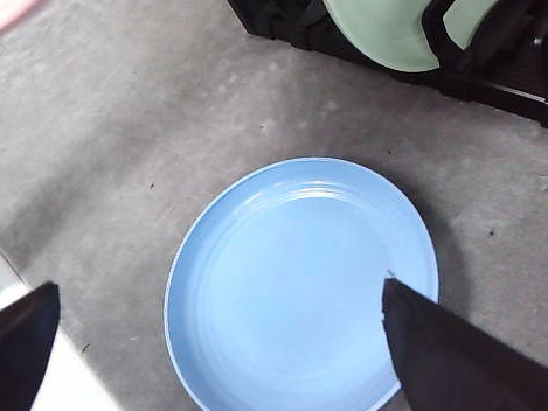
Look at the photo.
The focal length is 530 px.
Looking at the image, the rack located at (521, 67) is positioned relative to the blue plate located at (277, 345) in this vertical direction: up.
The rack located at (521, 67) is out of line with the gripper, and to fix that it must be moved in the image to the left.
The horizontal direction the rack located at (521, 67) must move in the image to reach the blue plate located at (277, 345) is left.
